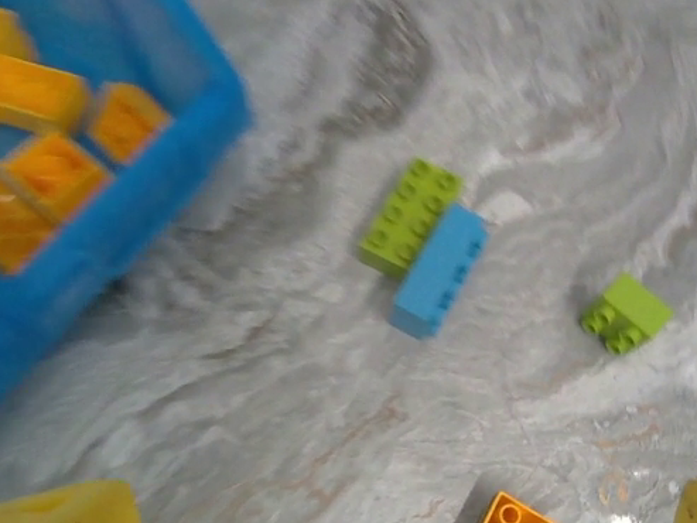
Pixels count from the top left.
Suppose the bright blue bin near <102, 20> gets nudged to the left in the picture; would it end up more centred?
Answer: no
If the image were cropped to keep only x < width / 2, would the part of the bright blue bin near <102, 20> be cut out?
Answer: no
